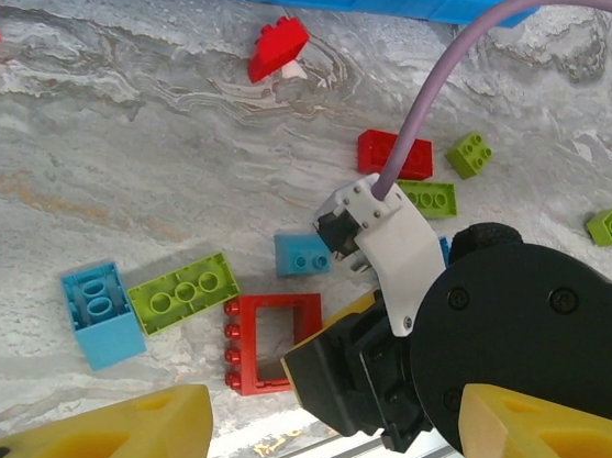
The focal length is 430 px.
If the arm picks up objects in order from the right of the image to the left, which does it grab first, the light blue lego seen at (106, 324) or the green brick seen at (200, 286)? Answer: The green brick
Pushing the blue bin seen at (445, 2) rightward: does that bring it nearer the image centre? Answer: No
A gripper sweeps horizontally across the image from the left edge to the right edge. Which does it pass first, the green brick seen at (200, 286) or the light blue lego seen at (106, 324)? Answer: The light blue lego
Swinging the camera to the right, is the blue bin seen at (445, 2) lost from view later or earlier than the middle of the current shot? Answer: Later
